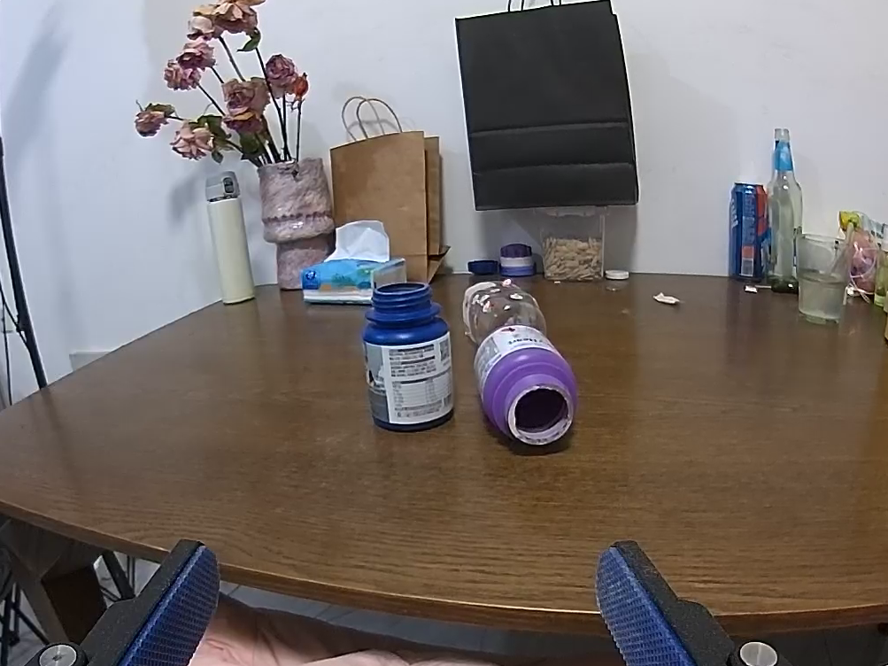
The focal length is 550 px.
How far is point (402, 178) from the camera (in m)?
0.863
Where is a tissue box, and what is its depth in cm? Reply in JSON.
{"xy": [335, 282], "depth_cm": 79.2}
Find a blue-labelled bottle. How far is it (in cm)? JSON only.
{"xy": [404, 338], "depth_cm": 36.4}
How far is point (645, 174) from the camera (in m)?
0.799
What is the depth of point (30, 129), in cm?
115.2
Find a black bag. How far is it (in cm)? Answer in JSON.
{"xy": [541, 74], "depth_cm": 68.9}
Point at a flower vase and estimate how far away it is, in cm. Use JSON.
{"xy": [295, 198], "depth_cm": 89.9}
